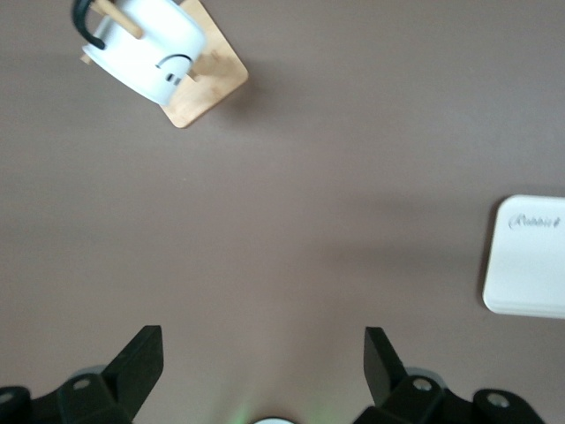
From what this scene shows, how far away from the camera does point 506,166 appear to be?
59.9 cm

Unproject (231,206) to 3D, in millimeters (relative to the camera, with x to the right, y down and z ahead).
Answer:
(-100, -18, 638)

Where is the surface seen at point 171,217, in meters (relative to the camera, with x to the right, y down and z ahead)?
(-0.215, 0.004, 0.648)

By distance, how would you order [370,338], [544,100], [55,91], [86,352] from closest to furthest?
[370,338], [544,100], [55,91], [86,352]

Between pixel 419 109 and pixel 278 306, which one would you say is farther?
pixel 278 306

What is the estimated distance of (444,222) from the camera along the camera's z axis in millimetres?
622

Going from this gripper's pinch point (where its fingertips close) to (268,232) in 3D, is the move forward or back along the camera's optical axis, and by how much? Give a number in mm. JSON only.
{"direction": "forward", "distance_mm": 479}

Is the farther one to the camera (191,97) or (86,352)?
(86,352)

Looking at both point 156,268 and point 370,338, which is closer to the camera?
point 370,338

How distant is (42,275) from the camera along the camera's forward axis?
2.241 feet

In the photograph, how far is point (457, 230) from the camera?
0.623 meters

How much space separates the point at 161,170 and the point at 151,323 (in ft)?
1.020

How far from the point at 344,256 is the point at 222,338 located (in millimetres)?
297

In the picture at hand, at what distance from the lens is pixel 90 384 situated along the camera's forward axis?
0.339 ft

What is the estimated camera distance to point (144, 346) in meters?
0.130

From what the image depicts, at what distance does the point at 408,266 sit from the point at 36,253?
0.727m

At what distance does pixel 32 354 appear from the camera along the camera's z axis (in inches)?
28.21

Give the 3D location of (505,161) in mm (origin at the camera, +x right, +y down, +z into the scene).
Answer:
(388, -96, 598)

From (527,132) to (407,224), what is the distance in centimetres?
25.6

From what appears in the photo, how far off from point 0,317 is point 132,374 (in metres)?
0.808

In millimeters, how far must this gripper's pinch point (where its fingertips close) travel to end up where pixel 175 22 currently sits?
304

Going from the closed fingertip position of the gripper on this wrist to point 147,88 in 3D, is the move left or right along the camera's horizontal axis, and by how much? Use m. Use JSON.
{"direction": "left", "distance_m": 0.128}

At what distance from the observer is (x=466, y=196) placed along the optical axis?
612 millimetres

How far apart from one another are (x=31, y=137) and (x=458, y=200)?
79.7cm

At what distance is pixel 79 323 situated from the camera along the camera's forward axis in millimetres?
698

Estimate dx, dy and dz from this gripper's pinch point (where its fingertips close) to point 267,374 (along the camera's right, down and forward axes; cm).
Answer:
(-2.5, 26.1, 53.1)

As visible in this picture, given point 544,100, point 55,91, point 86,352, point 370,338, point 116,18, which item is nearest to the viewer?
point 370,338
